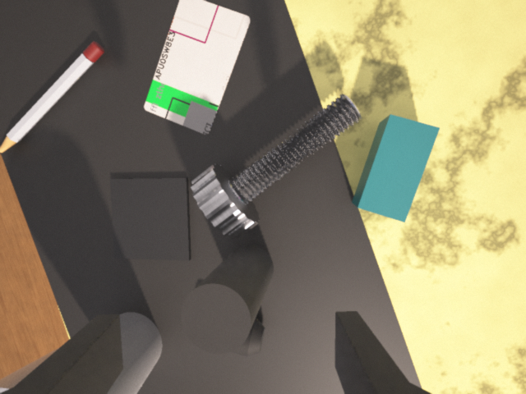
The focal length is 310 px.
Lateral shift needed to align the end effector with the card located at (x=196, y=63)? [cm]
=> left: 3.3 cm
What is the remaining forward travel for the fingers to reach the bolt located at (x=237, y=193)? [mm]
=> roughly 77 mm
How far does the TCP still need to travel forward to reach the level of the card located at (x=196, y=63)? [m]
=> roughly 0.118 m
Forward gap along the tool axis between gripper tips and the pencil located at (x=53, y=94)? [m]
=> roughly 0.129 m
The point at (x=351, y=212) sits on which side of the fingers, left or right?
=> right
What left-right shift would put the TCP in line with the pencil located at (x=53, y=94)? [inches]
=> left: 5.7 in
